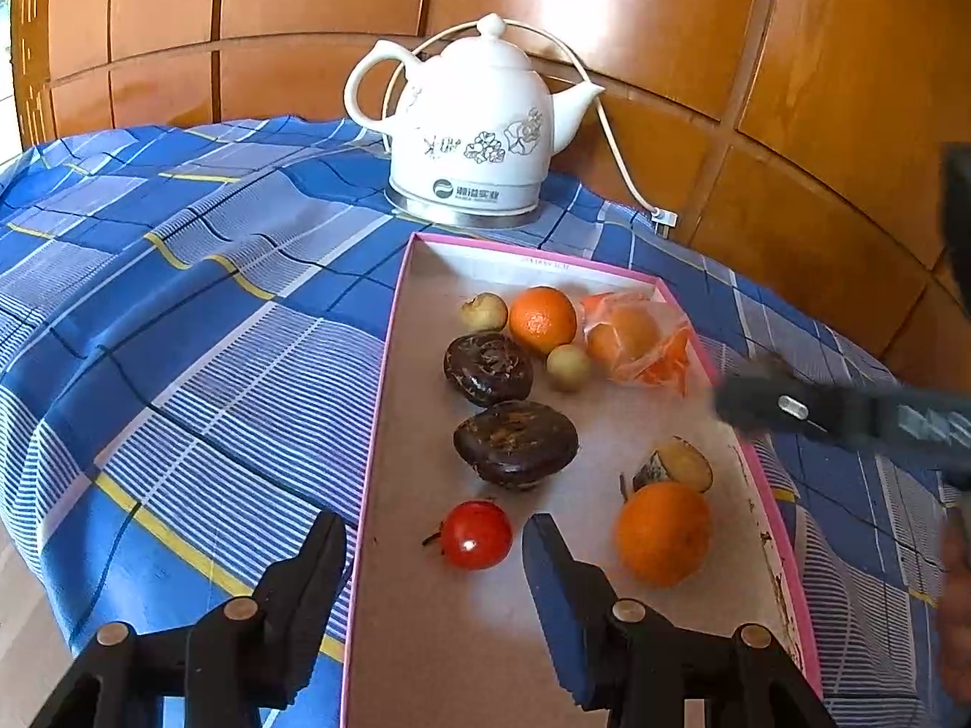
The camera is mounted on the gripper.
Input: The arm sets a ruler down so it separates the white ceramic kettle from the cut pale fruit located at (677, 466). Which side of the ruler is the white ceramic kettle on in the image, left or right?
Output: left
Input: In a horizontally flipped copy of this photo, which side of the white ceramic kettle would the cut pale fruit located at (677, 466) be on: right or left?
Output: left
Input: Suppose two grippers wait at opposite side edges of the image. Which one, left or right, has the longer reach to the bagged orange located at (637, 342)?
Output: left
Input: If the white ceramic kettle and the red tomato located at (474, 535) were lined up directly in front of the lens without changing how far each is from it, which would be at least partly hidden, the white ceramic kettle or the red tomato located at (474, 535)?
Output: the white ceramic kettle
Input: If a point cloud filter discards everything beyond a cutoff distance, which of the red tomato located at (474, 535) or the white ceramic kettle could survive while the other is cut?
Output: the red tomato
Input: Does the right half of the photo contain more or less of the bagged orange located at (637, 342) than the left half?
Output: more
